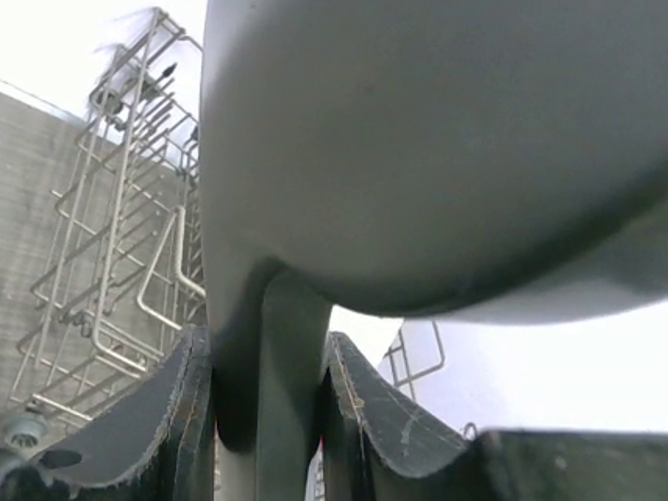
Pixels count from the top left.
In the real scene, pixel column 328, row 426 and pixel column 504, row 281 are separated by 4.8 centimetres, point to point.
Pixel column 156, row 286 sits 70.0 centimetres from the camera.
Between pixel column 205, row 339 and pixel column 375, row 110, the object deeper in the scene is pixel column 205, row 339.
